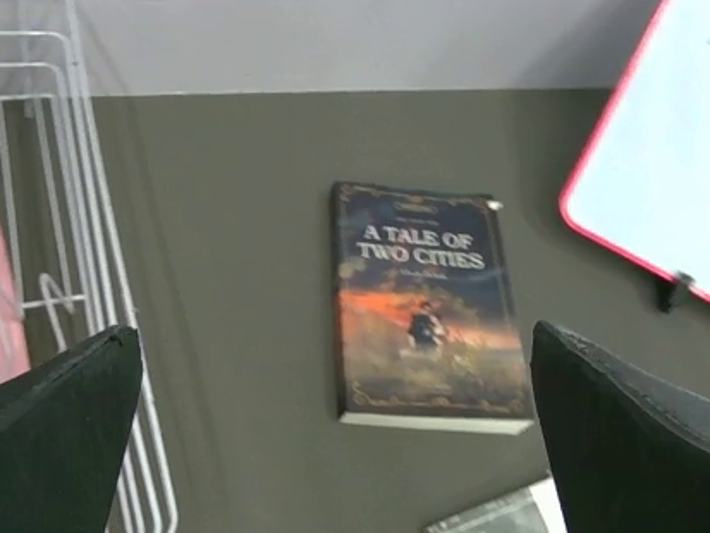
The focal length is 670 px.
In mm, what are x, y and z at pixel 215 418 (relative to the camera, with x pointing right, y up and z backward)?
(-96, -104, -459)

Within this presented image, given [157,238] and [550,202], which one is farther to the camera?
[550,202]

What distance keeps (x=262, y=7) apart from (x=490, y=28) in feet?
0.78

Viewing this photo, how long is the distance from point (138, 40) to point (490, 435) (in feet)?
1.38

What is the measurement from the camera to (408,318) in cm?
52.6

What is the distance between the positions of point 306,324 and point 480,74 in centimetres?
36.1

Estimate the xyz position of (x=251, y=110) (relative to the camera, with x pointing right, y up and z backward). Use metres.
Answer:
(-0.096, 0.144, -0.615)

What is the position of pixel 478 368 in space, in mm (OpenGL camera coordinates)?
(94, -78, -519)

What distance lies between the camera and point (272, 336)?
0.51 m

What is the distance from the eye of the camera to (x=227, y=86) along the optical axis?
61.3 centimetres

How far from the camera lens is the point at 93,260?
0.49 metres

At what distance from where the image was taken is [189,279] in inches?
19.96

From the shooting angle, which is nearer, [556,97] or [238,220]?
[238,220]

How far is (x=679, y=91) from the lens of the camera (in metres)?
0.63

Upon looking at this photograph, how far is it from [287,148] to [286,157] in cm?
1.0

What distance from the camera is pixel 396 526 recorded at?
1.506 ft

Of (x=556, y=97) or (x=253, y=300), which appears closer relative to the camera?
(x=253, y=300)

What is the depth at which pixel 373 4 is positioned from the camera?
1.926 ft

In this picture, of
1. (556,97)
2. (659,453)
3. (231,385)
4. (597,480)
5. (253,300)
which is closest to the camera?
(659,453)

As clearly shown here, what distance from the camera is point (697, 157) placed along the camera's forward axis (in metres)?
0.63

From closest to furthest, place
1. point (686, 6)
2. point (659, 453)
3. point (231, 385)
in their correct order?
1. point (659, 453)
2. point (231, 385)
3. point (686, 6)

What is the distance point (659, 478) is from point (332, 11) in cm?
55.1

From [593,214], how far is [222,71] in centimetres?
36.3
